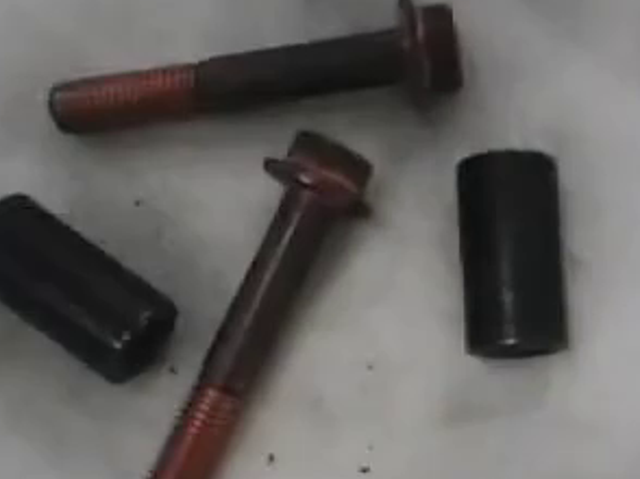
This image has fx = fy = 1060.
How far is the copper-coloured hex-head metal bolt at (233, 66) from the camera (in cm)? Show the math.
True span: about 7.1 cm
Endpoints: (71, 81), (461, 45)
Span in pixels = sqrt((461 - 71)^2 + (81 - 45)^2) = 392 px
Distance = focal length * true span / span in pixels = 1060 * 7.1 / 392 = 19.2 cm
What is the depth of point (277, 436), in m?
0.19
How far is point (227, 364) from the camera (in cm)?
18.3
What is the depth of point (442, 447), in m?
0.19
